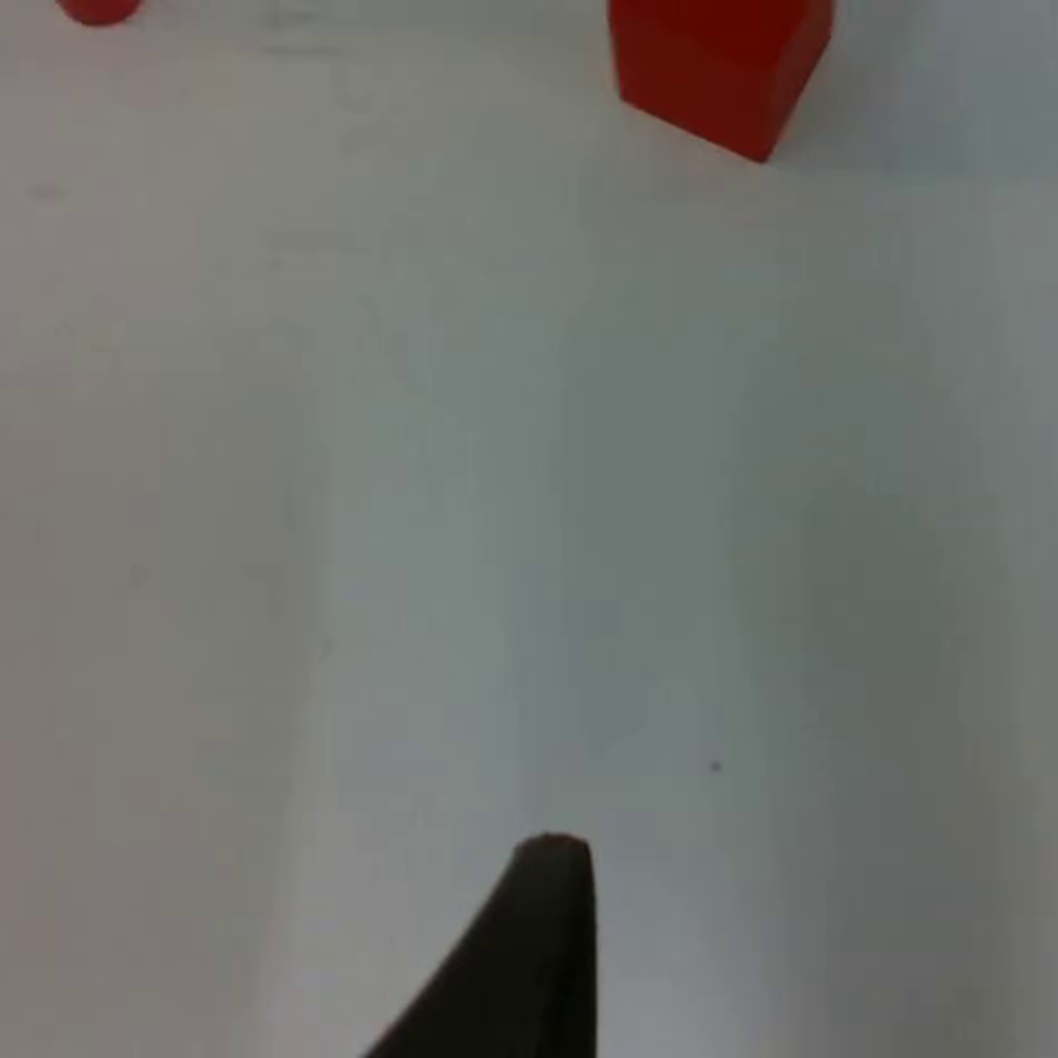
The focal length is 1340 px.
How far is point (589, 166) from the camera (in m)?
0.407
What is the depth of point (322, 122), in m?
0.415
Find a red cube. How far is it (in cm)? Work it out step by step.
Position in the image: (721, 54)
Edge pixels: (618, 81), (810, 81)
Span in the image = 810 - 618 = 192 px
True span ≈ 5.6 cm
Depth = focal length × true span / span in the image = 1340 × 5.6 / 192 = 39.1 cm
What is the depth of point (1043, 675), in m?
0.361
